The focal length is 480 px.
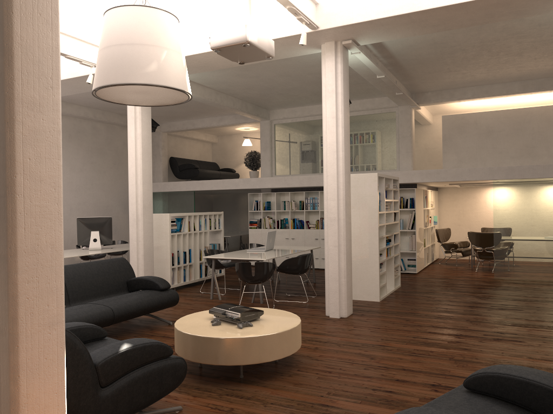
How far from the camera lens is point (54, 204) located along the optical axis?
3.22 metres

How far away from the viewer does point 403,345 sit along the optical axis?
691cm

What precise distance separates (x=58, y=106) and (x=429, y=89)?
40.6 ft

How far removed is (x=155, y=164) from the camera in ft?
61.4

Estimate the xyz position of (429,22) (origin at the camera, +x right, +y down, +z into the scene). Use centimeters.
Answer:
(248, -301, 780)

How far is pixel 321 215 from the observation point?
15.2 meters

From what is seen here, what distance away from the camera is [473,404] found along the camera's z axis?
3.42m

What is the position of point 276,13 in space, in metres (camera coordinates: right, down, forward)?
(0.00, -3.38, 8.37)

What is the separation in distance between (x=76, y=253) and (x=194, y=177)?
7280 millimetres

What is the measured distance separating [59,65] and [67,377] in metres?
2.37

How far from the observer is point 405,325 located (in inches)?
315

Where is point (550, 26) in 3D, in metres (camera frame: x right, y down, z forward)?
(5.13, -3.39, 8.99)

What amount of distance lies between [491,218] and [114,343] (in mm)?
15542

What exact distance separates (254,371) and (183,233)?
6.52 m

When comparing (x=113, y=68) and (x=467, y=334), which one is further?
(x=467, y=334)

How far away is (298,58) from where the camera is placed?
10.7m

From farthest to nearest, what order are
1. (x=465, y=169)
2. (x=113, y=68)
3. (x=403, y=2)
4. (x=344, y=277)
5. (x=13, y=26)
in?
(x=465, y=169) → (x=344, y=277) → (x=403, y=2) → (x=113, y=68) → (x=13, y=26)

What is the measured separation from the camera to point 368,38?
8512 millimetres

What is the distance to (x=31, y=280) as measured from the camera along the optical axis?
10.0ft

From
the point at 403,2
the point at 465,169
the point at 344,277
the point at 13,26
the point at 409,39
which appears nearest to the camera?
the point at 13,26

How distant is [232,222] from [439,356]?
16.0 m

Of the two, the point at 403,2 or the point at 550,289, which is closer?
the point at 403,2

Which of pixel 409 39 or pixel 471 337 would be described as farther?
pixel 409 39
